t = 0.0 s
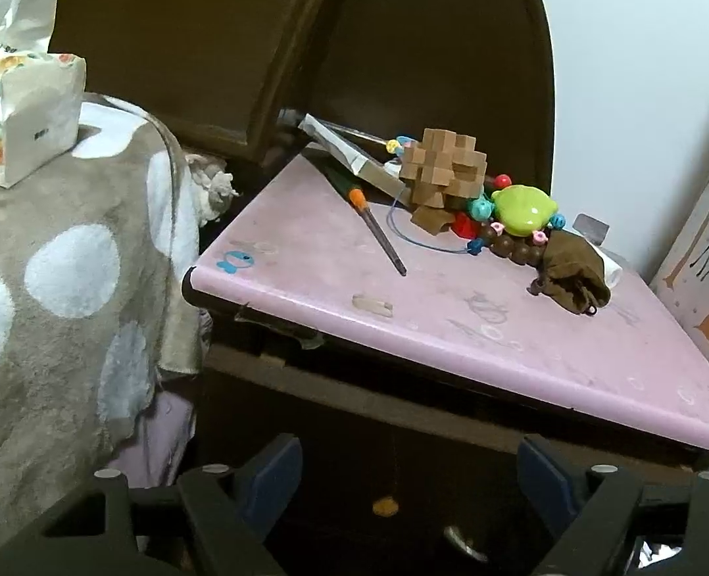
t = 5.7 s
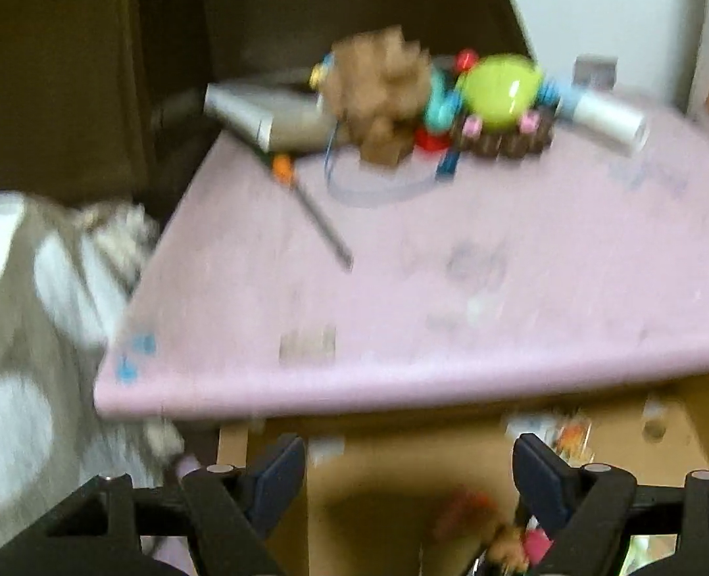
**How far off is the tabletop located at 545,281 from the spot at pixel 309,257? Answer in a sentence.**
I'd say 12.5 cm.

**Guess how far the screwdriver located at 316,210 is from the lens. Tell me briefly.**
29.7 cm or so.

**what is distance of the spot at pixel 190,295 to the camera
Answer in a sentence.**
The camera is 25.6 cm from the spot at pixel 190,295.

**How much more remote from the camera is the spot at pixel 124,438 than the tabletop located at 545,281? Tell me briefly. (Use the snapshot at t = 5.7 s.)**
About 6.7 cm further away.

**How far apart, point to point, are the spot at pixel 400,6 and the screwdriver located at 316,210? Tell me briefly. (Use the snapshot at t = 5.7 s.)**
Around 26.9 cm.

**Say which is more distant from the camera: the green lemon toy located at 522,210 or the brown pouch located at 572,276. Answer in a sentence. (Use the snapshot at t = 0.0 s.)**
It would be the green lemon toy.

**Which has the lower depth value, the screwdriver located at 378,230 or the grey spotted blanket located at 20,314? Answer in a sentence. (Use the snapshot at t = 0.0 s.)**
The grey spotted blanket is closer.

